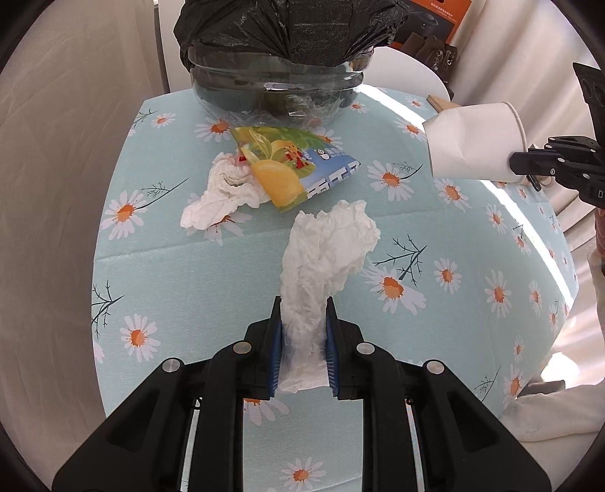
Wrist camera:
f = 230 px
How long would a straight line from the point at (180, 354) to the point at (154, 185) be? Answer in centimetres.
17.7 centimetres
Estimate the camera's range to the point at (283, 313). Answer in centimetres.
10.4 centimetres
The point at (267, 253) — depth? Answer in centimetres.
19.9 centimetres
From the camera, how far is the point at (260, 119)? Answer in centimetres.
24.0 centimetres
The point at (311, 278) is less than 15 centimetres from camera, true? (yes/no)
yes
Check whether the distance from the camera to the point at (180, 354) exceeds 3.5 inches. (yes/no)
yes
